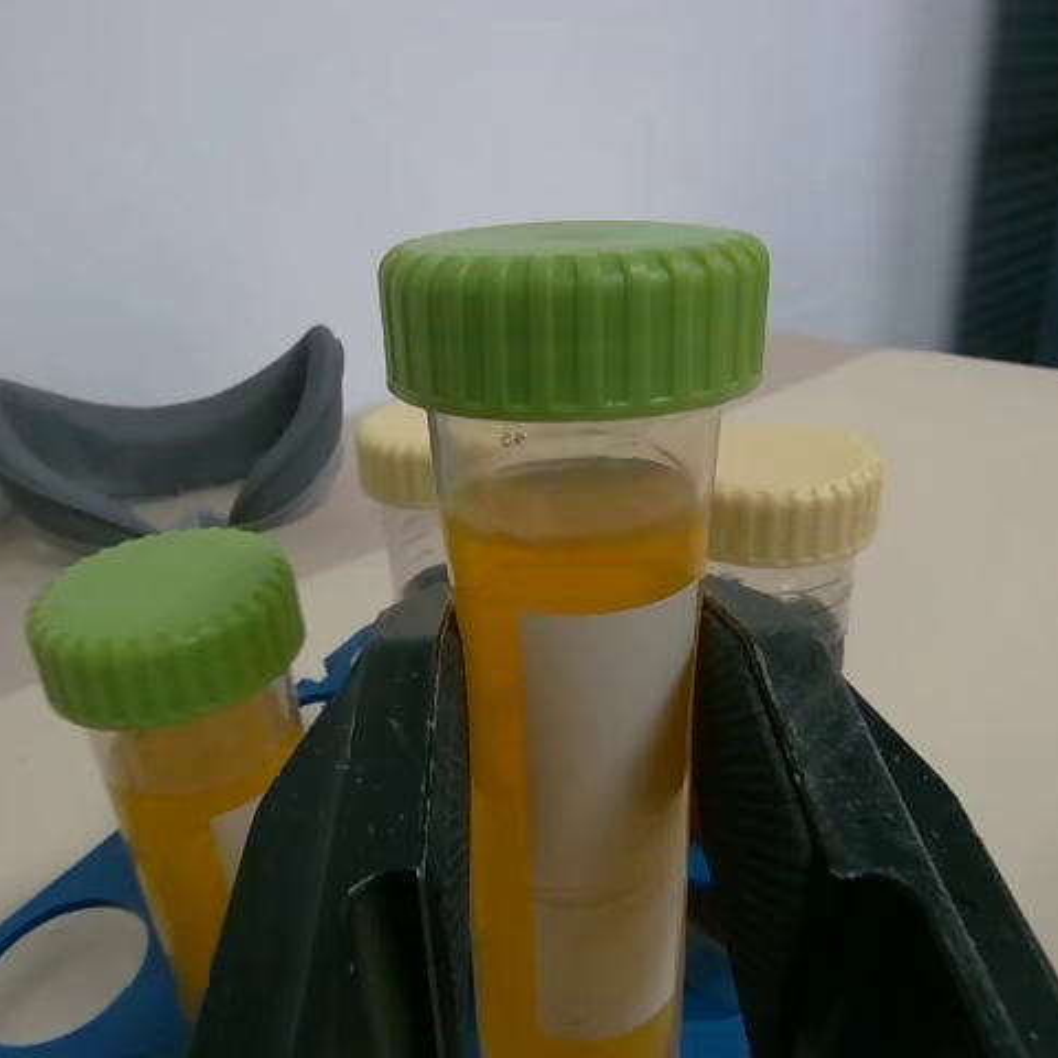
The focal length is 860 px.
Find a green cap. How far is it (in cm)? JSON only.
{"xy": [170, 627], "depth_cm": 11.5}
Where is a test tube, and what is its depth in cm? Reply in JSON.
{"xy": [576, 353], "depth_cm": 6.8}
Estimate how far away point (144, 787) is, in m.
0.126
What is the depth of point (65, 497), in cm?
40.9
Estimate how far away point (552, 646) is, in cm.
8.0
